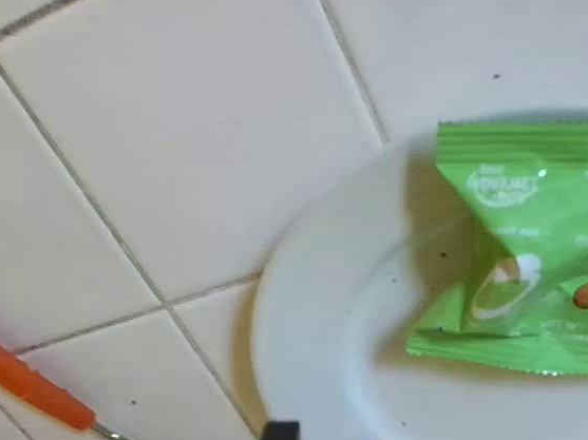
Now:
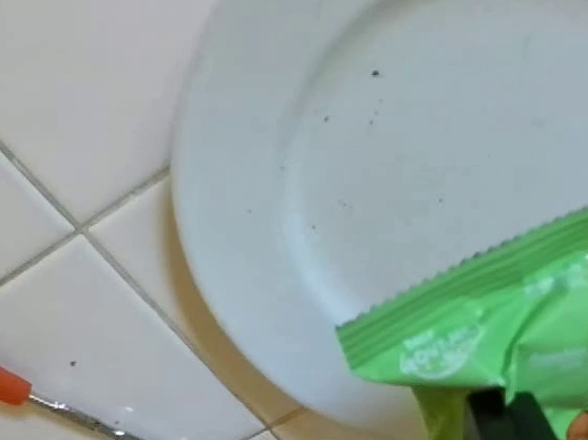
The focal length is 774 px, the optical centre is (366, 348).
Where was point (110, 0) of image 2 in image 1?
[234, 147]
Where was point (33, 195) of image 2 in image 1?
[132, 273]
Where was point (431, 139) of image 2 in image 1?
hidden
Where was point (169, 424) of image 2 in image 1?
out of view
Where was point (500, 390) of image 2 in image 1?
moved
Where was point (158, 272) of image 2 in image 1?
[224, 351]
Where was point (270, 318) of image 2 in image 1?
[313, 414]
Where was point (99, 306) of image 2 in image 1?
[167, 365]
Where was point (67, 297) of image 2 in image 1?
[141, 352]
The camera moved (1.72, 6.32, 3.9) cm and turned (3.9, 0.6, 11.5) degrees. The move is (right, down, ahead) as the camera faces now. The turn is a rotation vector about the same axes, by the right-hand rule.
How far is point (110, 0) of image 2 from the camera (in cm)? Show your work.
Same point in image 1: (234, 147)
Lens distortion: small
Without the rotation = (234, 147) rotated by (-3.9, -0.6, -11.5) degrees = (196, 232)
Parallax in y = 232 - 0 = 232 px
Pixels from centre = 232 - 348 = -116 px
Depth = (focal length · move down - pixels from centre · move ahead) / parallax = (774 · 6.32 - (-116) · 3.9) / 232 = (4891.68 - (-452.4)) / 232 = 5344.08 / 232 = 23.0 cm
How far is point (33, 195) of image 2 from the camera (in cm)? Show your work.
Same point in image 1: (132, 273)
Lens distortion: small
Without the rotation = (132, 273) rotated by (-3.9, -0.6, -11.5) degrees = (119, 374)
Parallax in y = 374 - 195 = 179 px
Pixels from centre = 374 - 348 = 26 px
Depth = (focal length · move down - pixels from centre · move ahead) / parallax = (774 · 6.32 - 26 · 3.9) / 179 = (4891.68 - 101.4) / 179 = 4790.28 / 179 = 26.8 cm
